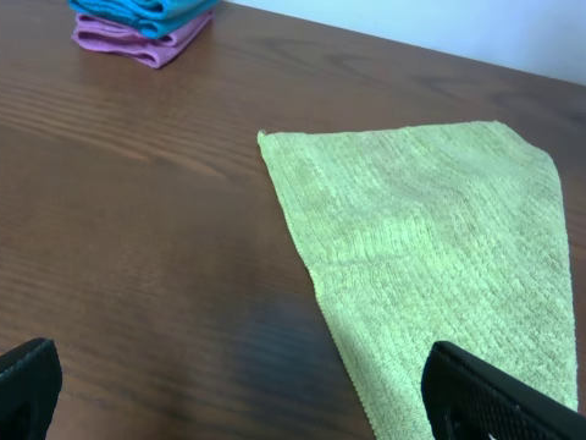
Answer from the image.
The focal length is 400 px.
fingertip-to-purple cloth at pixel (101, 36) lateral offset: left 0.14 m
in-hand camera vertical offset from the gripper axis to the purple cloth at pixel (101, 36): up 0.06 m
the green fabric at pixel (424, 208) lateral position vs fingertips: right 0.16 m
the purple cloth at pixel (101, 36) forward offset from the fingertips along the gripper's pointing direction: 0.38 m
the green fabric at pixel (424, 208) approach-axis distance ahead of gripper: 0.23 m
